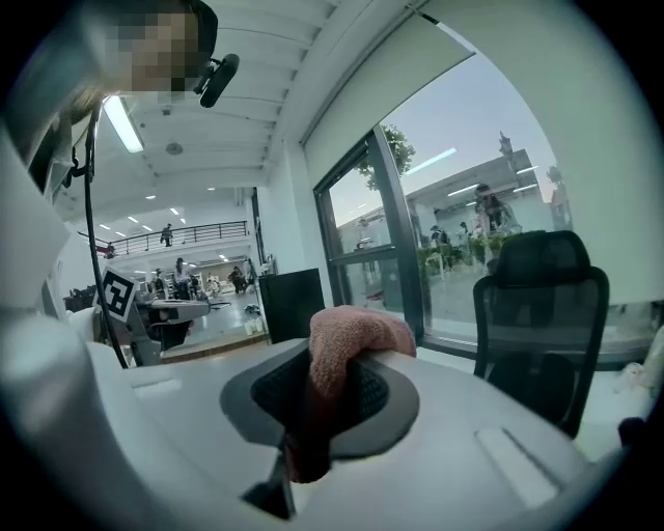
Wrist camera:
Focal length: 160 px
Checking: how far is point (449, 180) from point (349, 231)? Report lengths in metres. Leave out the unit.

0.930

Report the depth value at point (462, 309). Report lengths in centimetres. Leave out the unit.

72.0

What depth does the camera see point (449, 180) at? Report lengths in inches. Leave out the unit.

24.9

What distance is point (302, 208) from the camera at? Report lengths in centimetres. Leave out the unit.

164.1

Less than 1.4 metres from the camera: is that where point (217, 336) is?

No.

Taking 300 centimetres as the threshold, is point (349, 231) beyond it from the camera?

No.

